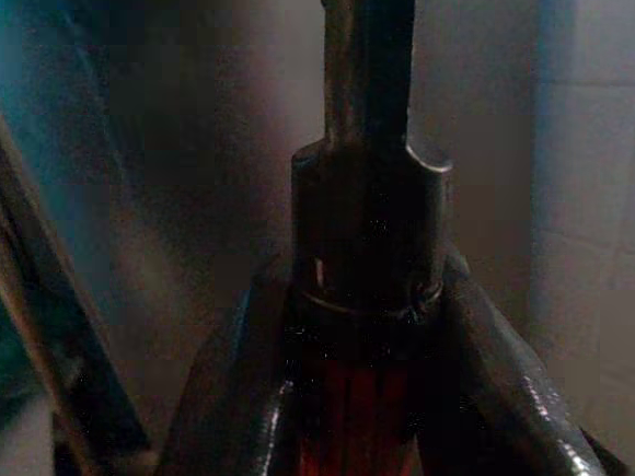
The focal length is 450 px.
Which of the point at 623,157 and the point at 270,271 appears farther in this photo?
the point at 623,157

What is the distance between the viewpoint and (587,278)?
2.326 ft

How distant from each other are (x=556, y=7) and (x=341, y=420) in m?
0.706

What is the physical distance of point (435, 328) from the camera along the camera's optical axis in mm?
67

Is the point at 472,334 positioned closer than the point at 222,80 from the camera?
Yes

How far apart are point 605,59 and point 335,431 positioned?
0.684m

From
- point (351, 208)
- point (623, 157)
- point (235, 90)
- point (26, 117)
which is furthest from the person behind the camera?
point (623, 157)

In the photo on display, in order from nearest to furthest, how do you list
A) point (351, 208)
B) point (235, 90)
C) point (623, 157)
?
point (351, 208)
point (235, 90)
point (623, 157)

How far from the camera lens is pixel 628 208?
2.041ft

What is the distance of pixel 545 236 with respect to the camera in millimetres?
741

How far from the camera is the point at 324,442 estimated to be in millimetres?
76

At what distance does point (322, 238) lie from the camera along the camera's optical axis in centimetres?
6.3

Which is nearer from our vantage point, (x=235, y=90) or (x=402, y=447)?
(x=402, y=447)

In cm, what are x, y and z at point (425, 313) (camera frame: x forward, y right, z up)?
(6.5, 1.6, -1.1)

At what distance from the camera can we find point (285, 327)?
0.066 meters

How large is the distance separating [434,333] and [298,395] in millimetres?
22

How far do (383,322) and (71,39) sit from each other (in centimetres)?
30.5

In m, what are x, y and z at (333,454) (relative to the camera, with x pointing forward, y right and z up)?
(0.077, 0.003, -0.037)

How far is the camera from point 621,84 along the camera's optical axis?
57.7 cm

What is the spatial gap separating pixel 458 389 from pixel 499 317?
0.012 m

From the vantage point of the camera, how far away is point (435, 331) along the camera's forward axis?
0.067 m

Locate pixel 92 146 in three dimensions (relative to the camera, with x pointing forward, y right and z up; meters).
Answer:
(0.305, -0.153, 0.062)
